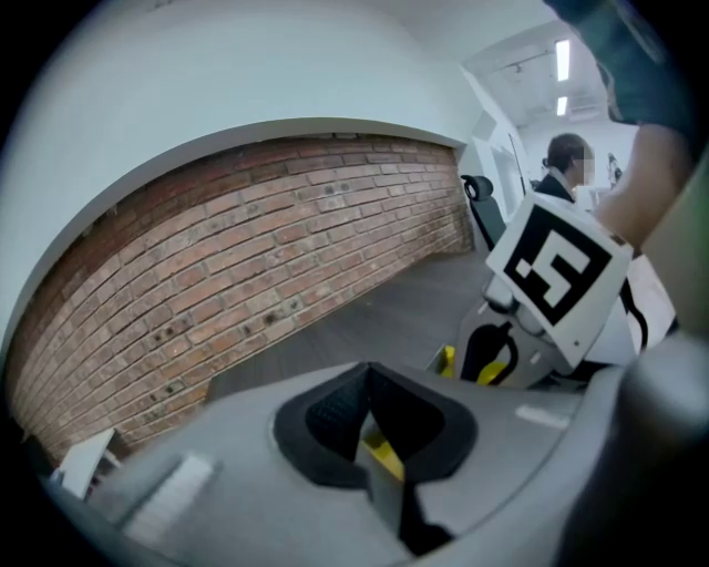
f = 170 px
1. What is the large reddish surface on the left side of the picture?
a brick wall
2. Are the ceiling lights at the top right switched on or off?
switched on
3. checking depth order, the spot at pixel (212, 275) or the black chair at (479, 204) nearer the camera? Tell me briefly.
Looks like the spot at pixel (212, 275).
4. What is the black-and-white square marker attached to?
the other hand-held gripper
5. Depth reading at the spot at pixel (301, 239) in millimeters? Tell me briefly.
Looks like 561mm.
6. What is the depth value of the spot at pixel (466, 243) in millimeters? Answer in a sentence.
The depth is 1152mm.
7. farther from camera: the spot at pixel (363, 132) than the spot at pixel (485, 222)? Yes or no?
no
